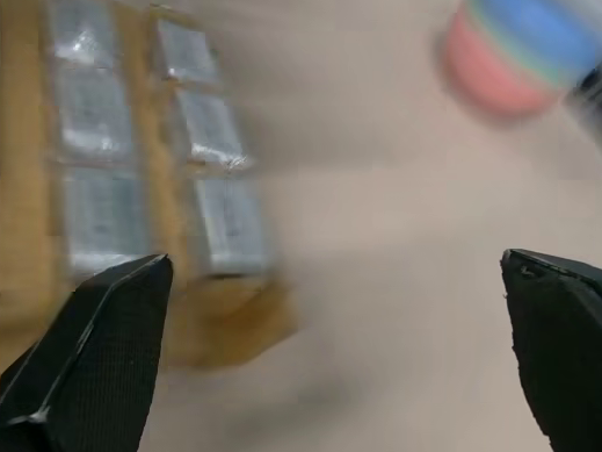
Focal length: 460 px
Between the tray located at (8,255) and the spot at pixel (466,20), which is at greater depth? The spot at pixel (466,20).
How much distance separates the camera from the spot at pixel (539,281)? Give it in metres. 0.085 m.
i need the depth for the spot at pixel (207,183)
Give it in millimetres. 183 mm.
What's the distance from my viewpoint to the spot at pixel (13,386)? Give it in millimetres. 58 mm.
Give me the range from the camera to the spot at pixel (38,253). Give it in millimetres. 140 mm.
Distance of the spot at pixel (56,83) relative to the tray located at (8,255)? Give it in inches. 3.0 in.
